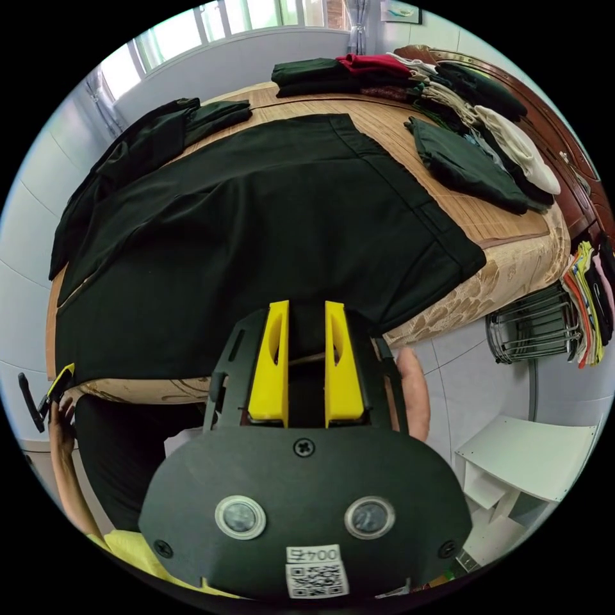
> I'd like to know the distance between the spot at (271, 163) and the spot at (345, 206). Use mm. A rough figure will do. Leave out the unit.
142
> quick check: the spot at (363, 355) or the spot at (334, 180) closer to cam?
spot at (363, 355)
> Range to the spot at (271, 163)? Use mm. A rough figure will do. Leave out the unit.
198
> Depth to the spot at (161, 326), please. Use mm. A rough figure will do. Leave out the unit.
154
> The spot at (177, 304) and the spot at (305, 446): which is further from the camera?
spot at (177, 304)
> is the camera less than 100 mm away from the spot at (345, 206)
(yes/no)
no
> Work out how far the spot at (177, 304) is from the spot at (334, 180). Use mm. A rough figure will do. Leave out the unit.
220
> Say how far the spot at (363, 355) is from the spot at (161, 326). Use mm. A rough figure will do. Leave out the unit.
198
